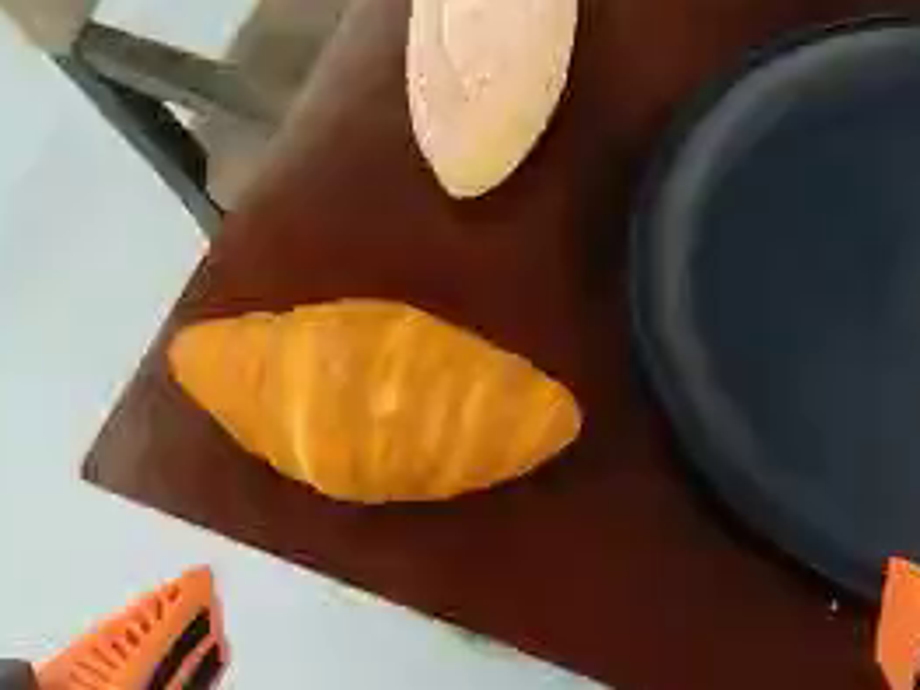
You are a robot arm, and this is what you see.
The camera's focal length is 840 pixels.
In the real world, how wide is the golden-orange ridged croissant at pixel (372, 401)? Round it.
~6 cm.
Give the depth of the golden-orange ridged croissant at pixel (372, 401) relative to the camera. Round it.
~26 cm.
Give me a length estimate for the golden-orange ridged croissant at pixel (372, 401). Round it.
~12 cm.
